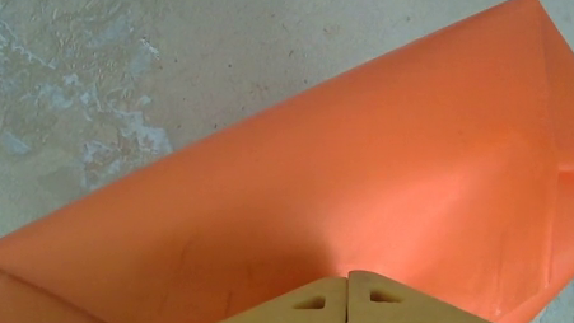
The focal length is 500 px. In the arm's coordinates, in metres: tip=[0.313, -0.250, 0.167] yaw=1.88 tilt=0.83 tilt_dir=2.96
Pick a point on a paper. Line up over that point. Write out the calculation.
Paper: pixel (360, 158)
Spot straight below the gripper: (191, 264)
Error right in the picture ≈ 0.004 m
Error up in the picture ≈ 0.026 m
Picture right, in the arm's axes = (cos(yaw), sin(yaw)) = (cos(1.88), sin(1.88)) = (-0.304, 0.953)
Picture up, in the arm's axes = (-sin(yaw), cos(yaw)) = (-0.953, -0.304)
Move = error right · picture right + error up · picture up = 0.004 · (-0.304, 0.953) + 0.026 · (-0.953, -0.304) = (-0.026, -0.004) m
Goal = tip + move = (0.313, -0.250) + (-0.026, -0.004) = (0.287, -0.254) m
Length of the move = √((-0.026)² + (-0.004)²) = 0.026 m
Already lined up (within 0.02 m)? 0.026 ≥ 0.02, so no
